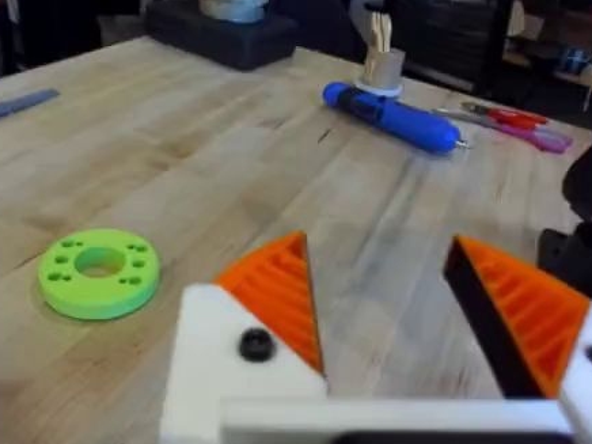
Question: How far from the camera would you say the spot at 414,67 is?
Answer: 1.856 meters

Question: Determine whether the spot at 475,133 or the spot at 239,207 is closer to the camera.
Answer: the spot at 239,207

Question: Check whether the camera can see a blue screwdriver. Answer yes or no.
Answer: yes

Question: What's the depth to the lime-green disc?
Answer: 0.387 meters

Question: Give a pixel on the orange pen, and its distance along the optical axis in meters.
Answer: not in view

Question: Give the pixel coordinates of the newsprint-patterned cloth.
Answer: no newsprint-patterned cloth in view

